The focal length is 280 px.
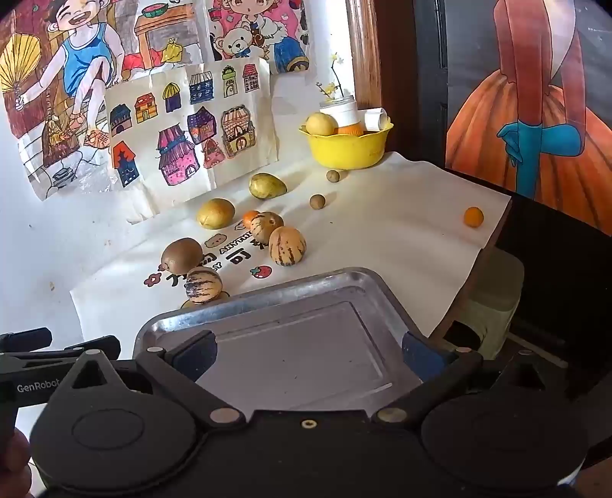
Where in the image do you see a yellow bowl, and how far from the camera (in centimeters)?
[346, 148], 55.5 centimeters

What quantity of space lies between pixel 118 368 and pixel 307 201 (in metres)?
0.491

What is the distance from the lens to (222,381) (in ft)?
0.868

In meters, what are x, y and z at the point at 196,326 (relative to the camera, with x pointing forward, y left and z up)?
(0.324, 0.138, -0.075)

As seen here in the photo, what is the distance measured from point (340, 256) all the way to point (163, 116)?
397mm

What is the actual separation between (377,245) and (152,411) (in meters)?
0.388

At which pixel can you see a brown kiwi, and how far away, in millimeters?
(182, 252), 385 millimeters

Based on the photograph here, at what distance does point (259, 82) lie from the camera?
0.519 metres

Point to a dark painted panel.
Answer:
[535, 115]

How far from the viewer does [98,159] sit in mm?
368

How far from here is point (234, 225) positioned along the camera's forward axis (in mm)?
499

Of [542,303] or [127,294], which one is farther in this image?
[542,303]

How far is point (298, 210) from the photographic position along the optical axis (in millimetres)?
512

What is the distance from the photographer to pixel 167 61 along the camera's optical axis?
0.368m

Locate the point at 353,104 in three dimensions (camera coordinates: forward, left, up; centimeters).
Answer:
(54.1, -9.4, 34.4)

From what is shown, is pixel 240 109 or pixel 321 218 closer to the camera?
pixel 321 218

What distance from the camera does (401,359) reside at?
0.259 meters

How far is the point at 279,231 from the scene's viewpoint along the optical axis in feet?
1.240

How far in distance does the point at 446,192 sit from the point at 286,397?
0.479 m

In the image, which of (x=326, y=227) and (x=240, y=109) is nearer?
(x=326, y=227)

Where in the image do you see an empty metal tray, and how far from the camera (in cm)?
(291, 295), 34.3 cm
